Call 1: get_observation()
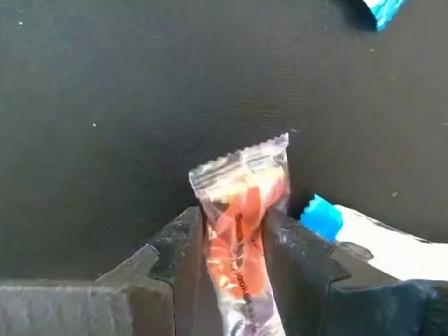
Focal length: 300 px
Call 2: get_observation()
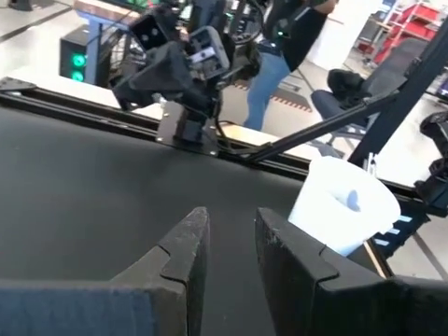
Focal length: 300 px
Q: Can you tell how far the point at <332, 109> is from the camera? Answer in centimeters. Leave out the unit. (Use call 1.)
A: 10.4
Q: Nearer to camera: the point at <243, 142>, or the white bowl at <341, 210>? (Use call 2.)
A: white bowl at <341, 210>
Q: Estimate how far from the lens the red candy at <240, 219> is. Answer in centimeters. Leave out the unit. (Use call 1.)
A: 10.0
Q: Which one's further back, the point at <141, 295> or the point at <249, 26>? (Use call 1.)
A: point at <249, 26>
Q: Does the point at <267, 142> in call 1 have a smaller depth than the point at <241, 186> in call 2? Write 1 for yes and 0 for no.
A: 1
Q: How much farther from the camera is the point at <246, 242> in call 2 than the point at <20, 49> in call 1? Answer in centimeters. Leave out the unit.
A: 38.3
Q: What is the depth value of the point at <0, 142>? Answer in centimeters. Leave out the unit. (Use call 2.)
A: 46.2
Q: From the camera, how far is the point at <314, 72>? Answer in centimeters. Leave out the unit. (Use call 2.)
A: 477.7
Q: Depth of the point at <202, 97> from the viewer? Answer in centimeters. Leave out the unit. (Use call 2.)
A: 54.3
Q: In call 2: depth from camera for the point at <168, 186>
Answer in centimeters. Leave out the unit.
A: 51.1
